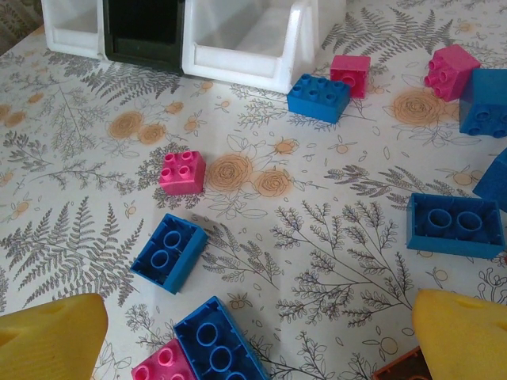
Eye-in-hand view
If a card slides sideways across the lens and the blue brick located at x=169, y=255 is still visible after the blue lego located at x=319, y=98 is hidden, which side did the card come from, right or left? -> Right.
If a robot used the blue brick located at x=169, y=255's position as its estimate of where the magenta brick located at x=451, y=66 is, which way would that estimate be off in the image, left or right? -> Left.
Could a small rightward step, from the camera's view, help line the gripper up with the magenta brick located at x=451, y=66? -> Yes.
